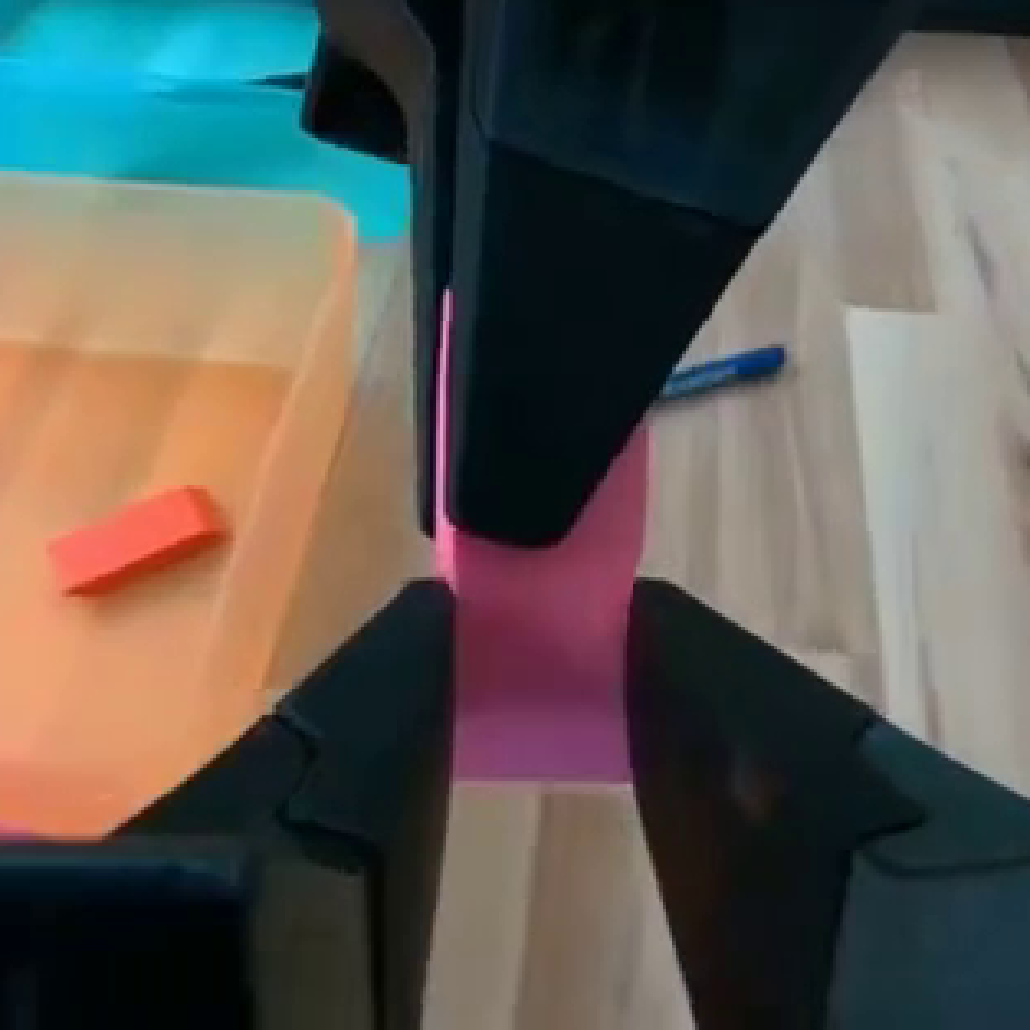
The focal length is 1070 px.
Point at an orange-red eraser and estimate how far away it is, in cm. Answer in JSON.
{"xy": [168, 526], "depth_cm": 31.1}
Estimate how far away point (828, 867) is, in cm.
6.3
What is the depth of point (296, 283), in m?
0.340
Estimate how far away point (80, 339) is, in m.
0.374
